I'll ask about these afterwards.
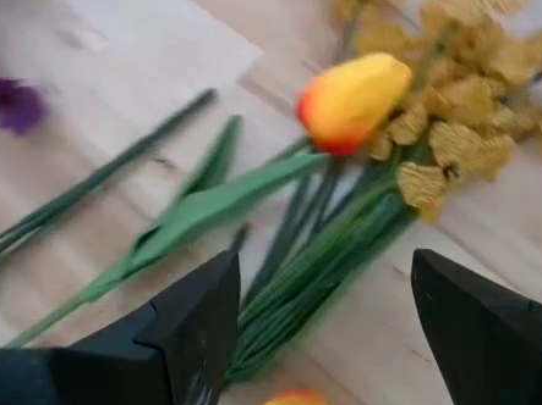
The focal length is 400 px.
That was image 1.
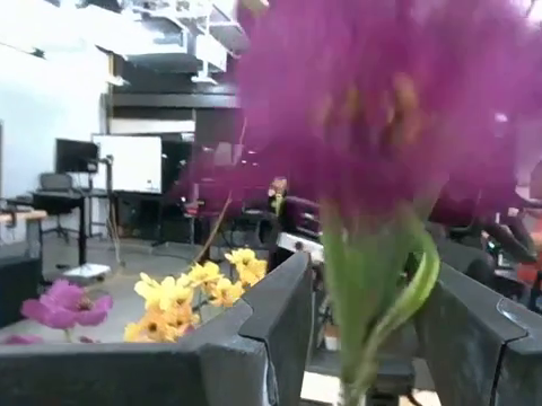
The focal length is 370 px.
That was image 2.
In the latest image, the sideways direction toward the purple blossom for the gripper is left.
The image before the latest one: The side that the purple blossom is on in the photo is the left.
